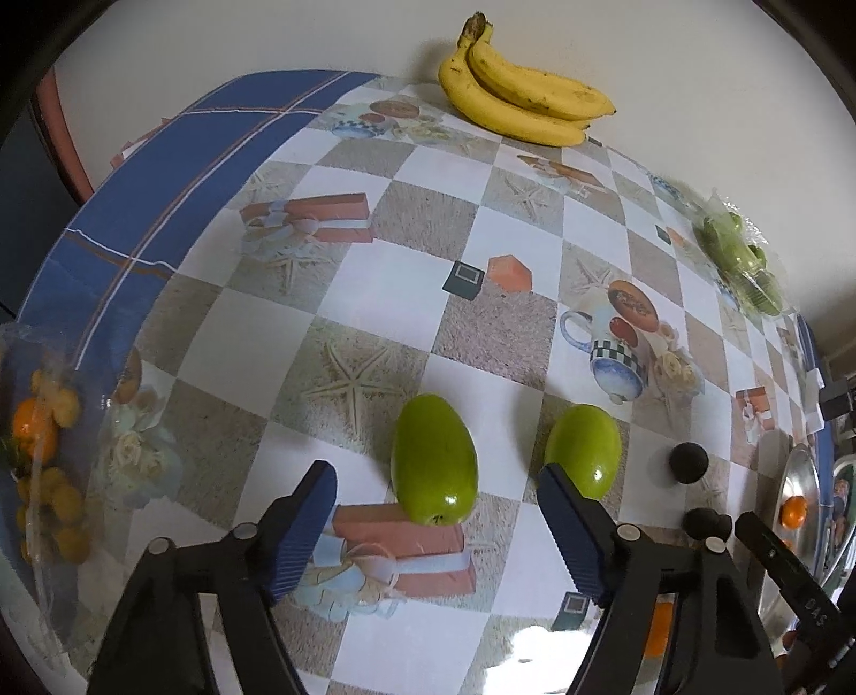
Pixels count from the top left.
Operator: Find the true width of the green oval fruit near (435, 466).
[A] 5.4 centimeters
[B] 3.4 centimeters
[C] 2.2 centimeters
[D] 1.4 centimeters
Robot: [B]
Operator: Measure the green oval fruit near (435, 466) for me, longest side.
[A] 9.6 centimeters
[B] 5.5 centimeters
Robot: [B]
